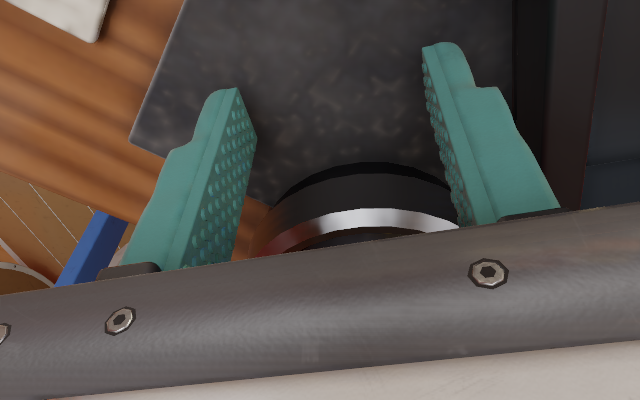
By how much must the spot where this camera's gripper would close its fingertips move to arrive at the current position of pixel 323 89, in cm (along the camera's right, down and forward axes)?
(-0.3, -0.5, 1.1)

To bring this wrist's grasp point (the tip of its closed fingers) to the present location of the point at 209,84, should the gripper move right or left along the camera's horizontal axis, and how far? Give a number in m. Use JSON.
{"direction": "left", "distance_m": 0.041}

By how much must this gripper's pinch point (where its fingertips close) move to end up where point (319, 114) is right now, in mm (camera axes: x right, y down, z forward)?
(-4, 3, 18)

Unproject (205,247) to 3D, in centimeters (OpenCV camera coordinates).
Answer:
(-2.5, 1.1, 10.6)

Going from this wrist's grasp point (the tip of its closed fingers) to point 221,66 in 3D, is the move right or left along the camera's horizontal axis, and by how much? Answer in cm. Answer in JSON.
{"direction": "left", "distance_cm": 3.6}

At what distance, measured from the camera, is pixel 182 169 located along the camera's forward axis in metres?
0.12

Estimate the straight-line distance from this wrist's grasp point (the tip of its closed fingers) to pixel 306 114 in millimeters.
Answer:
20

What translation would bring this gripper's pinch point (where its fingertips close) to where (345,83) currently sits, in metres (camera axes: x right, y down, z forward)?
(0.004, -0.006, 0.010)

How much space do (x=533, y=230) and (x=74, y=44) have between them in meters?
0.16

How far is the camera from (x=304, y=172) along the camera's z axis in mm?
184

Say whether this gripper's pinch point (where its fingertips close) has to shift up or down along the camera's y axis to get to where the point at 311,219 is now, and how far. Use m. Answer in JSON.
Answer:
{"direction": "down", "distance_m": 0.039}

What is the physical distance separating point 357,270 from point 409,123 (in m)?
0.11

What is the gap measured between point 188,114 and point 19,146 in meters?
0.08

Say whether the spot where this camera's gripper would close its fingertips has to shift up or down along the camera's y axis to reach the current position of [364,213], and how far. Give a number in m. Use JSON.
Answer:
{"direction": "down", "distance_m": 0.037}

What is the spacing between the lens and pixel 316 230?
156 mm

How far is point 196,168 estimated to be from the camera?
0.12 meters

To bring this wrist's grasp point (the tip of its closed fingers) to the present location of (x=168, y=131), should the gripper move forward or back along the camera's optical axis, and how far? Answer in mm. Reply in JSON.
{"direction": "forward", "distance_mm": 24}

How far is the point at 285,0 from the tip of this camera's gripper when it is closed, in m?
0.03

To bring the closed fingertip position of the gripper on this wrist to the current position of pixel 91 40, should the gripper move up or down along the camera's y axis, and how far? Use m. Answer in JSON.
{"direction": "up", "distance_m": 0.019}

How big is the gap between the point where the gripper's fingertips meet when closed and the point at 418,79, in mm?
30
